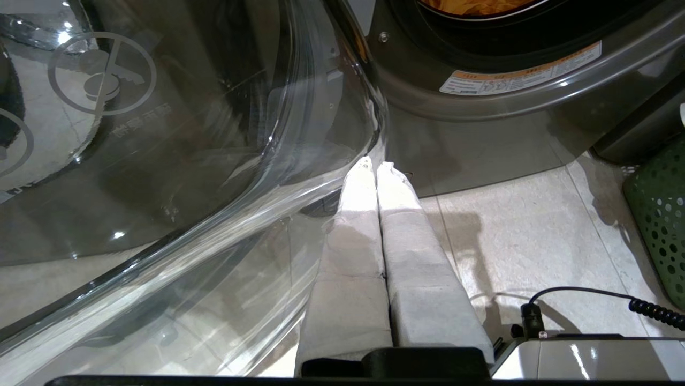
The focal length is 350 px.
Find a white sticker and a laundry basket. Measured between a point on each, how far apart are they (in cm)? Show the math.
White sticker: pixel (467, 83), depth ≈ 52.3 cm
Laundry basket: pixel (655, 186), depth ≈ 73.1 cm
Difference in the image plane ≈ 50.1 cm
Depth difference = 73.1 − 52.3 = 20.8 cm
Straight-line distance = √(difference in the image plane² + depth difference²) = √(50.1² + 20.8²) = 54.2 cm
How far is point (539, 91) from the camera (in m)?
0.556
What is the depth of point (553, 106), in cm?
57.2
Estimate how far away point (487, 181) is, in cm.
80.8
